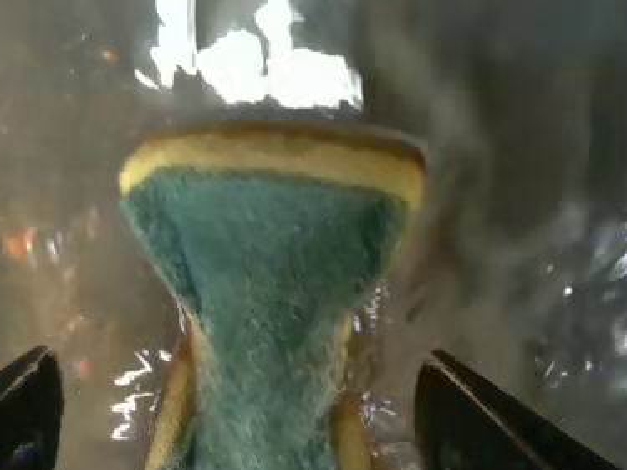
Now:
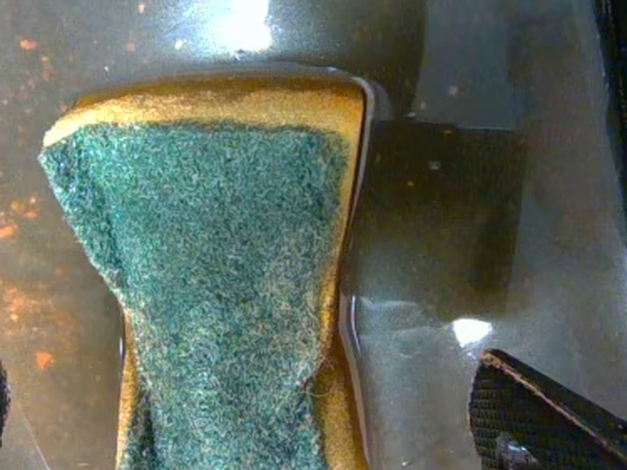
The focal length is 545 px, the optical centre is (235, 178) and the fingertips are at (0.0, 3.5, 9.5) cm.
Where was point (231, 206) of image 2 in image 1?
[300, 256]
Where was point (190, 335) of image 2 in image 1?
[245, 373]
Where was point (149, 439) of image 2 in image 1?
[190, 459]
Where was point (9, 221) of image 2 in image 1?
[67, 238]
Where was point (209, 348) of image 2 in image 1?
[262, 389]
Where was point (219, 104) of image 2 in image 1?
[291, 155]
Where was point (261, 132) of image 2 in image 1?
[335, 190]
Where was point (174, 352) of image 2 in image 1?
[228, 385]
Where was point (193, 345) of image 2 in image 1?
[246, 383]
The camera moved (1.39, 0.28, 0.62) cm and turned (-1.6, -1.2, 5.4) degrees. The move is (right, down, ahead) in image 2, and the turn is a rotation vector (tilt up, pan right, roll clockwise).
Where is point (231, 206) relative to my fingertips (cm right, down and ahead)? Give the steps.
Same point in image 1: (300, 256)
Lens distortion: small
With the camera's turn undone = (300, 256) rotated by (1.6, 1.2, -5.4) degrees = (318, 234)
Parallax in x = 318 - 231 = 87 px
Pixels from centre = 318 - 235 = 83 px
Depth = (focal length * move right - pixels from centre * move ahead) / parallax = (545 * 1.39 - 83 * 0.62) / 87 = (757.55 - 51.46) / 87 = 706.09 / 87 = 8.1 cm
Right of the camera = (x - centre x) * depth / focal length = (231 - 235) * 8.1 / 545 = -0.1 cm
Down from the camera = (y - centre y) * depth / focal length = (206 - 178) * 8.1 / 545 = 0.4 cm
From the fingertips = (right, down, depth) - fingertips = (-0.1, 0.4, 8.1) - (0.0, 3.5, 9.5) = (-0.1, -3.1, -1.4) cm
Is that point where the fingertips would close? no
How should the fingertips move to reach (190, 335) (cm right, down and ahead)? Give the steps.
Same point in image 1: (245, 373)
Lens distortion: small
With the camera's turn undone = (245, 373) rotated by (1.6, 1.2, -5.4) degrees = (274, 354)
Parallax in x = 274 - 190 = 84 px
Pixels from centre = 274 - 235 = 39 px
Depth = (focal length * move right - pixels from centre * move ahead) / parallax = (545 * 1.39 - 39 * 0.62) / 84 = (757.55 - 24.18) / 84 = 733.37 / 84 = 8.7 cm
Right of the camera = (x - centre x) * depth / focal length = (190 - 235) * 8.7 / 545 = -0.7 cm
Down from the camera = (y - centre y) * depth / focal length = (335 - 178) * 8.7 / 545 = 2.5 cm
From the fingertips = (right, down, depth) - fingertips = (-0.7, 2.5, 8.7) - (0.0, 3.5, 9.5) = (-0.7, -1.0, -0.8) cm
Is that point where the fingertips would close? maybe
